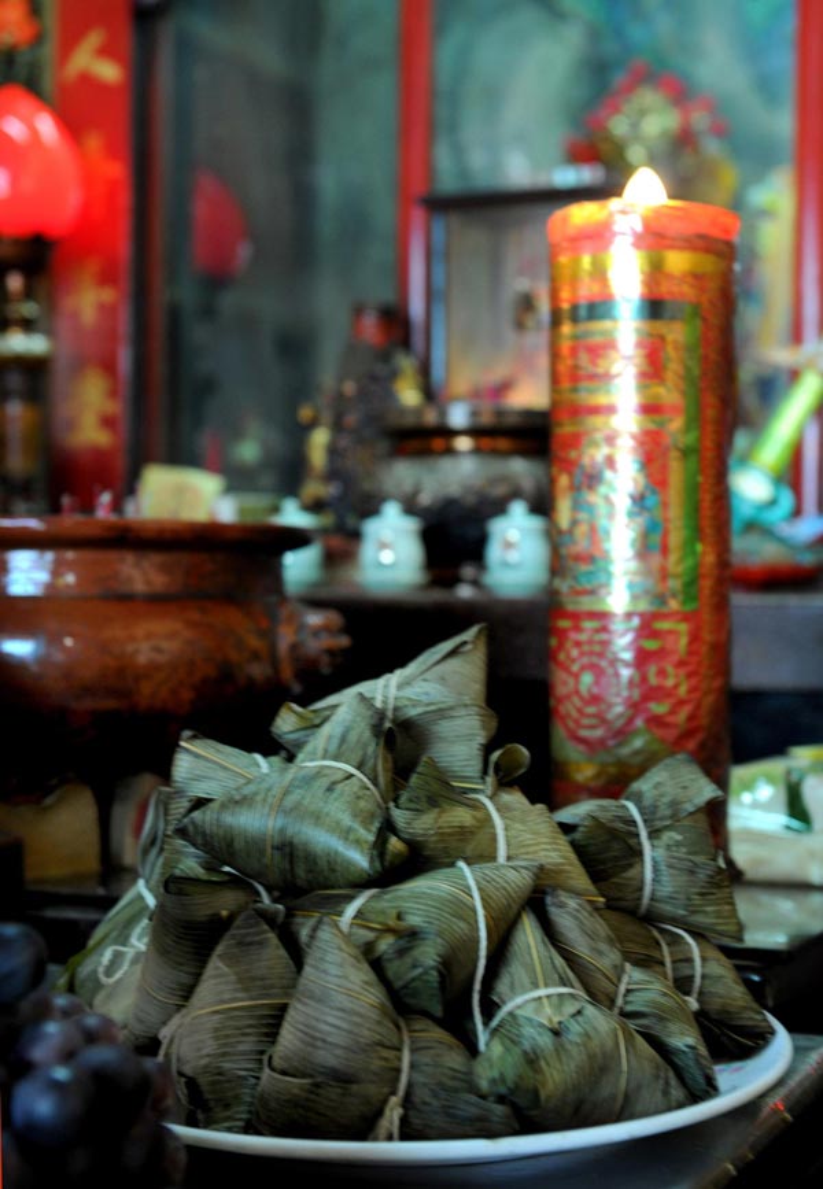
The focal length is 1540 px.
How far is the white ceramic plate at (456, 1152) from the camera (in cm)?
70.6
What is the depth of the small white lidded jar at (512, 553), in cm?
274.4
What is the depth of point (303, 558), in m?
2.98
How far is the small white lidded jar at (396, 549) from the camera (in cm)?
280.3
